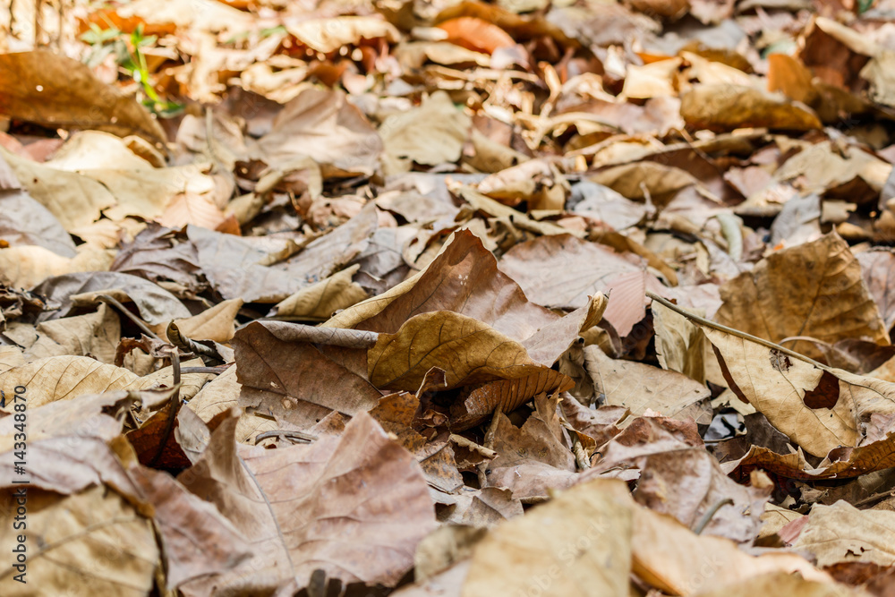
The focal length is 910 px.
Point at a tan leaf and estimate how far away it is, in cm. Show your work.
Location: (318, 507)
Edge pixels: (178, 478), (432, 515)
Size in the image = √((432 − 178)² + (515 − 478)²) = 257 px
True size ≈ 8.9 cm
Distance = focal length × true size / size in the image = 910 × 8.9 / 257 = 31.5 cm
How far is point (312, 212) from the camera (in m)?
0.615
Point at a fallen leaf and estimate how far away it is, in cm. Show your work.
Location: (805, 298)
Edge pixels: (722, 296), (873, 300)
Size in the image = √((873 − 722)² + (300 − 296)²) = 151 px
True size ≈ 8.1 cm
Distance = focal length × true size / size in the image = 910 × 8.1 / 151 = 48.8 cm
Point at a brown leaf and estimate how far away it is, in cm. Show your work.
Location: (453, 293)
Edge pixels: (324, 325), (557, 316)
Size in the image = √((557 − 324)² + (325 − 316)²) = 233 px
True size ≈ 10.4 cm
Distance = focal length × true size / size in the image = 910 × 10.4 / 233 = 40.6 cm
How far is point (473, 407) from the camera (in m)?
0.392
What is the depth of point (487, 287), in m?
0.418
